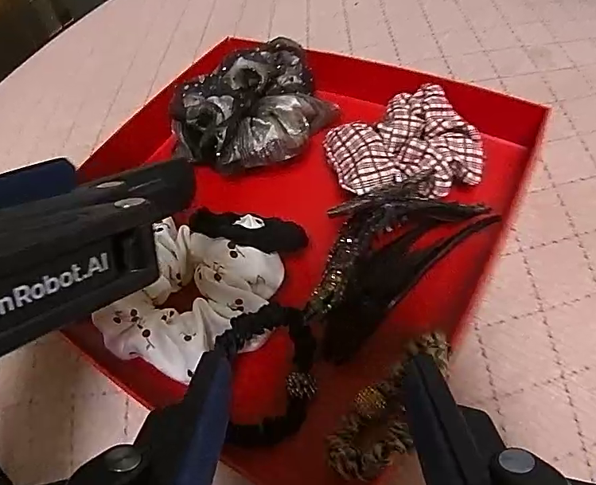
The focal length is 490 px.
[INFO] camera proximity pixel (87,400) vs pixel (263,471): pixel (263,471)
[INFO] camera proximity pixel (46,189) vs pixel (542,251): pixel (46,189)
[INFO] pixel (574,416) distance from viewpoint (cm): 17.3
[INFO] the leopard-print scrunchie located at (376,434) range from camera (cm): 16.9
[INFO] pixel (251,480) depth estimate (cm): 17.2
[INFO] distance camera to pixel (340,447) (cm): 17.1
